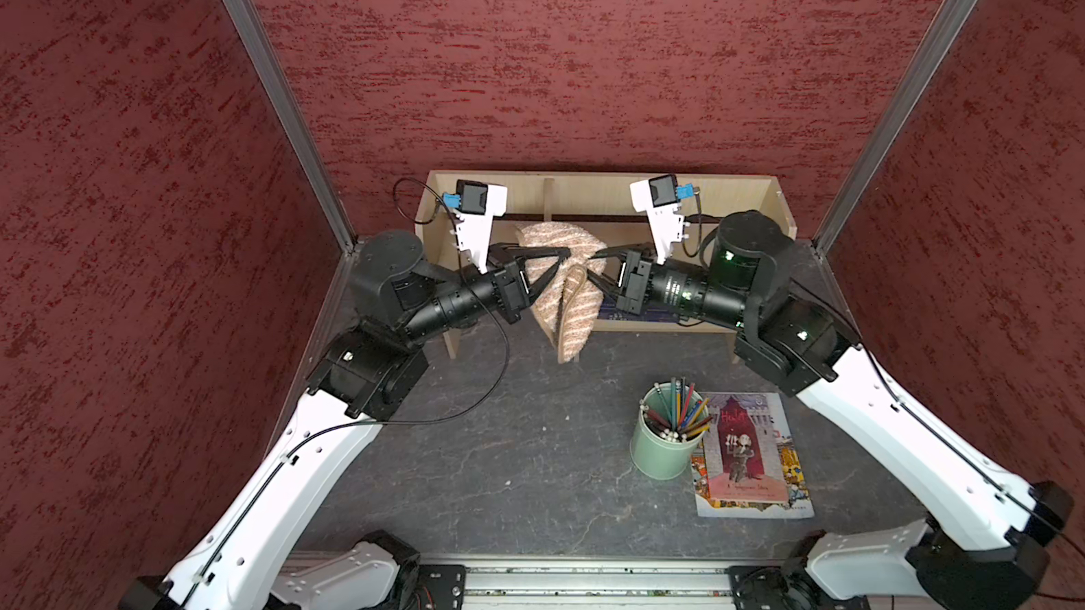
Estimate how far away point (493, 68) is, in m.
0.928
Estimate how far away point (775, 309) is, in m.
0.501
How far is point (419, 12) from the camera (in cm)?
85.0
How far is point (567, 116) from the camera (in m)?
1.003
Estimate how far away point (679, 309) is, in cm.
52.3
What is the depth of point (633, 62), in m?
0.918
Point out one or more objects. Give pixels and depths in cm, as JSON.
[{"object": "bundle of coloured pencils", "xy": [679, 418], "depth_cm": 82.5}, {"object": "mint green pencil cup", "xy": [671, 418], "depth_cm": 82.9}]
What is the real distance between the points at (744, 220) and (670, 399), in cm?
42.8
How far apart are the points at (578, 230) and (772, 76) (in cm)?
62.9
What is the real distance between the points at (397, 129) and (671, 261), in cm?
73.8
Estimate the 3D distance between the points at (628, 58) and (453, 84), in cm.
33.3
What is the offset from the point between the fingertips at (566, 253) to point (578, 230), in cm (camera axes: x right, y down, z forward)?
1.3, -2.6, -0.7
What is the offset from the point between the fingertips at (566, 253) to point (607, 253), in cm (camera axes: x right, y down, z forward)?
4.6, 0.1, -2.1
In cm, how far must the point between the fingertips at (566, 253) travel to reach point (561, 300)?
5.6
